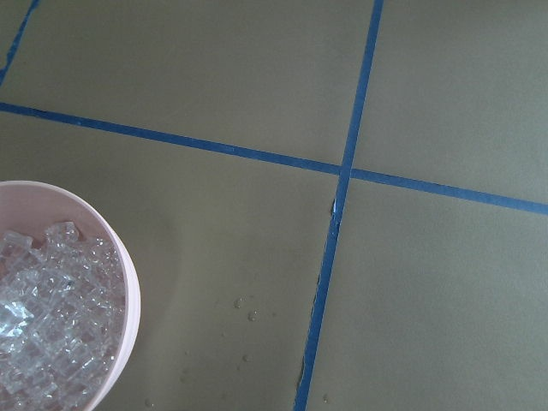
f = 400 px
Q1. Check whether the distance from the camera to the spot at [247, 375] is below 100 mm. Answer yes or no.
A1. no

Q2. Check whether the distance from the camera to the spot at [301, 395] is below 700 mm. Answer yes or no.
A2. yes

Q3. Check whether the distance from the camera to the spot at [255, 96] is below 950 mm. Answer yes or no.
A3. yes

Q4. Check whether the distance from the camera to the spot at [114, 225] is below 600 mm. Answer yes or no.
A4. yes

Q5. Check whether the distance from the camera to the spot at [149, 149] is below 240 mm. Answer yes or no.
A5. no

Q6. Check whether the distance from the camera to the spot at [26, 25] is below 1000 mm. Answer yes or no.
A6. yes

